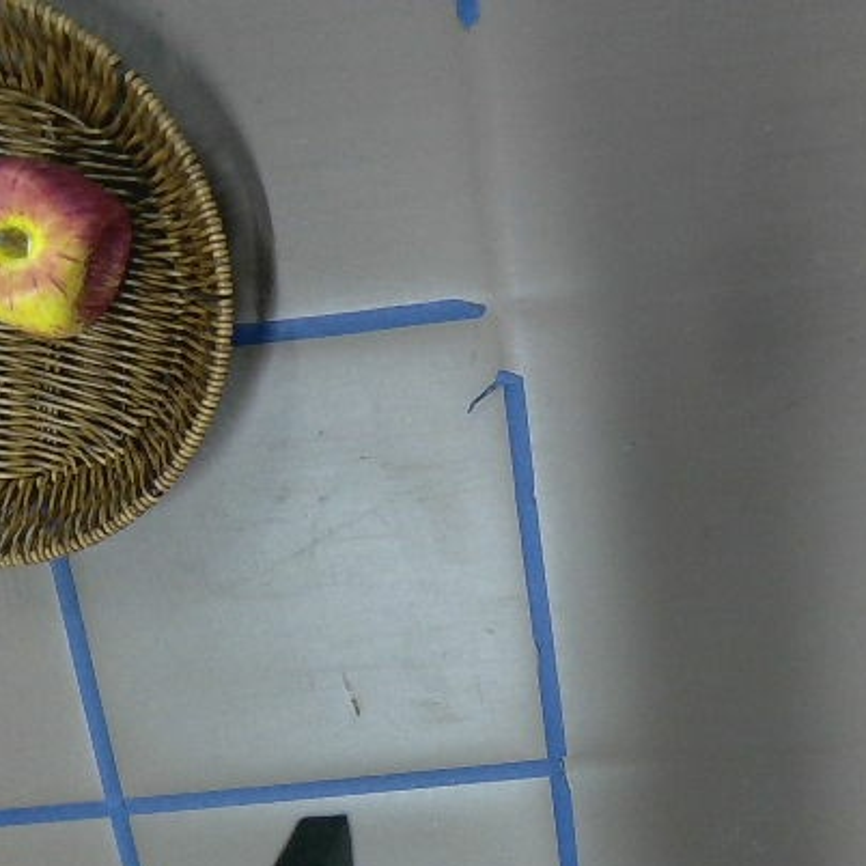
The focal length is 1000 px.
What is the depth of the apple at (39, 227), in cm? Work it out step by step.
Actual span ≈ 7.1 cm
Edge pixels: (2, 322), (64, 166)
Span in pixels = √((64 − 2)² + (322 − 166)²) = 168 px
Depth = focal length × actual span / span in pixels = 1000 × 7.1 / 168 = 42.3 cm
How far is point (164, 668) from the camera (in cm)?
51.0
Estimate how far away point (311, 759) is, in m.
0.517
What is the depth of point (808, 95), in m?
0.456
